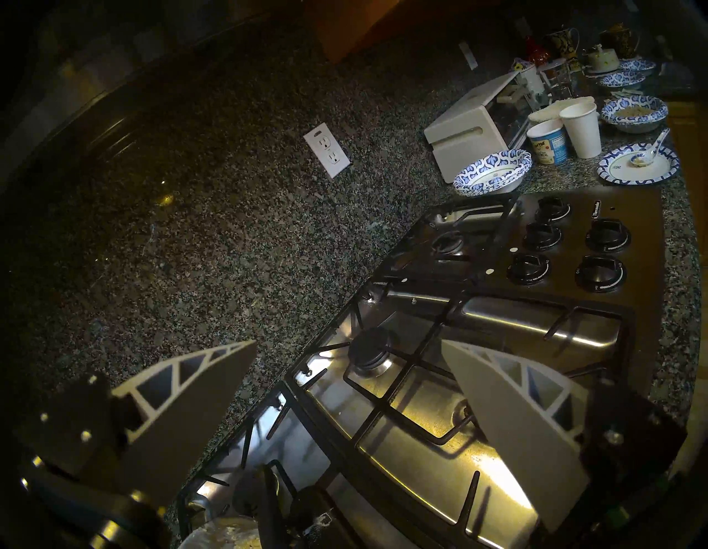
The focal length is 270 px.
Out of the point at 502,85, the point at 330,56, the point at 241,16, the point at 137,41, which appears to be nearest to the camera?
the point at 137,41

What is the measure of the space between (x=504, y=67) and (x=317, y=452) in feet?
5.261

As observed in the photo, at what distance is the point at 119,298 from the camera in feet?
1.346

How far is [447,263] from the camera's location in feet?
1.682

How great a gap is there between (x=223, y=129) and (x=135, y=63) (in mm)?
195

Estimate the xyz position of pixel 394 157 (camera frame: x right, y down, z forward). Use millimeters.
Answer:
(124, -314, 724)

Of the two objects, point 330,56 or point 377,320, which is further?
point 330,56

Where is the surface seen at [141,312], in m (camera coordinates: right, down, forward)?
(-0.364, 0.070, 0.431)

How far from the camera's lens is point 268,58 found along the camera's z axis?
1.682 feet

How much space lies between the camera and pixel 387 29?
53.9 centimetres

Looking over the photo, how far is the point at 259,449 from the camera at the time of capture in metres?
0.415

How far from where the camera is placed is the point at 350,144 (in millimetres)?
643

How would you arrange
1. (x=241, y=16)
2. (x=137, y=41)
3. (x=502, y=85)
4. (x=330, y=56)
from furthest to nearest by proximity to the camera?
(x=502, y=85) → (x=330, y=56) → (x=241, y=16) → (x=137, y=41)

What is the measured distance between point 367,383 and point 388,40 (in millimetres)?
889

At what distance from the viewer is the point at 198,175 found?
0.469m

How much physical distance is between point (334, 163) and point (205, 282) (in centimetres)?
38.5

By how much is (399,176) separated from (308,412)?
2.040 ft

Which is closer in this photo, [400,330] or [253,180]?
[400,330]

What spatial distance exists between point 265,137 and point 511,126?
632 mm

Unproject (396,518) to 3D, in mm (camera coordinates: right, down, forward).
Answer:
(46, 240, 226)

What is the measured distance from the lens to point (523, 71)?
0.784 metres

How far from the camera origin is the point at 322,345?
54.0cm

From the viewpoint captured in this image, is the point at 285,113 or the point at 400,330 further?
the point at 285,113
